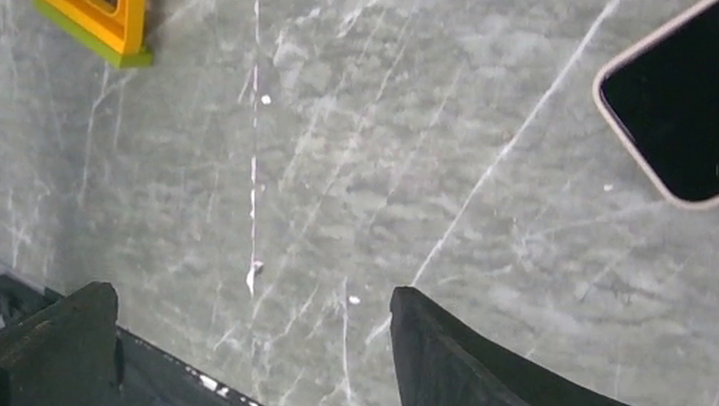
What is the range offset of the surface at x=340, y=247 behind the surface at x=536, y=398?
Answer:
0.320 meters
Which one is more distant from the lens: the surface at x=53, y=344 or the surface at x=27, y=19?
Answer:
The surface at x=27, y=19
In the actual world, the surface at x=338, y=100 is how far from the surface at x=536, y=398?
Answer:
0.299 meters
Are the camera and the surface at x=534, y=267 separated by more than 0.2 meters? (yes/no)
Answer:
Yes
